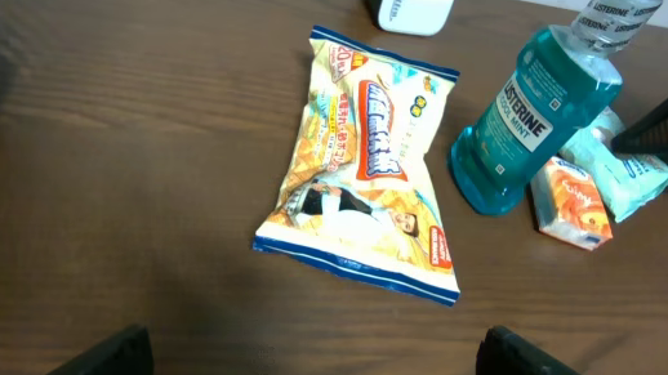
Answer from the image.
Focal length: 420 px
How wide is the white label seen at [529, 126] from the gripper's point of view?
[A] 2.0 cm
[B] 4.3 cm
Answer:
[A]
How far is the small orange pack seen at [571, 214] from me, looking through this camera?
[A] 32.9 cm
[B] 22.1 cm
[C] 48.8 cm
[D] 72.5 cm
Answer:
[A]
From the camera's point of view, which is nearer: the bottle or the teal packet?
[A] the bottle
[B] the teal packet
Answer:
[A]
